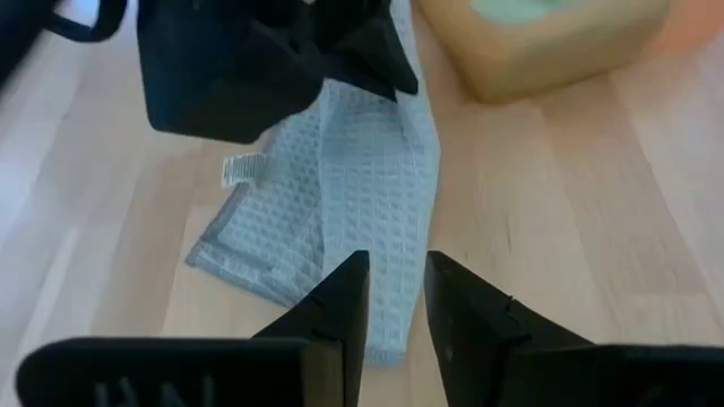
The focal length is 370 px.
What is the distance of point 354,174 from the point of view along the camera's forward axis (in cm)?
20.9

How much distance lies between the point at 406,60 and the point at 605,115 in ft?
0.435

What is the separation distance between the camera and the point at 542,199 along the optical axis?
204 millimetres

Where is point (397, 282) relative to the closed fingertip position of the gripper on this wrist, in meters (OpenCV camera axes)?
(0.006, 0.019, 0.076)

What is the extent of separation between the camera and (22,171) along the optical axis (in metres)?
0.287

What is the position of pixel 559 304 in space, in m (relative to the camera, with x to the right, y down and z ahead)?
(0.095, 0.048, 0.178)

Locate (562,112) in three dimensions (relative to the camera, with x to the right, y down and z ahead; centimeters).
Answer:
(12.4, -6.0, 22.9)

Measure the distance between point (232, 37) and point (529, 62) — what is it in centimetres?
17.9

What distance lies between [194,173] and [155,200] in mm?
31

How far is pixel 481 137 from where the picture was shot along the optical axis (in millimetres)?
230

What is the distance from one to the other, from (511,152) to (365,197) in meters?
0.095

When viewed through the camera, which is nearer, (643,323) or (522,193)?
(643,323)

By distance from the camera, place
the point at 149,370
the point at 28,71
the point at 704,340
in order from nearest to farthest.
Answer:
the point at 149,370, the point at 704,340, the point at 28,71

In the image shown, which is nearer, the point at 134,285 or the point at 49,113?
the point at 134,285

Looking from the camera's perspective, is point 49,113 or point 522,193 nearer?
point 522,193

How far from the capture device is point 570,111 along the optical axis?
22.8cm

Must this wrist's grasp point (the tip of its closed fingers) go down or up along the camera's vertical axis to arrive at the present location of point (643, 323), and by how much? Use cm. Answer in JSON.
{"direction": "down", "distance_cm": 3.5}

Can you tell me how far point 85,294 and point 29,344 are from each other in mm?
38

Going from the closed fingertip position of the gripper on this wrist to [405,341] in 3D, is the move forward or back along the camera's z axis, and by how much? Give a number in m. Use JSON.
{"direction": "forward", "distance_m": 0.067}

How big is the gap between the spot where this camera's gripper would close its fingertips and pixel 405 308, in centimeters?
7.9

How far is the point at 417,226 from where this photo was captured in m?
0.194

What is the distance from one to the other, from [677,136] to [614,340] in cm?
12.8

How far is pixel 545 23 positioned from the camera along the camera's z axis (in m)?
0.200

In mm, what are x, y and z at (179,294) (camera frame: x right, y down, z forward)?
(-110, 52, 215)

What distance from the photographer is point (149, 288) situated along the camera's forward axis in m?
0.220

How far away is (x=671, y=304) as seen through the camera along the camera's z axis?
170 mm

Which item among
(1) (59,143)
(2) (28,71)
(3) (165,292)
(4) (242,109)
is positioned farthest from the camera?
(2) (28,71)
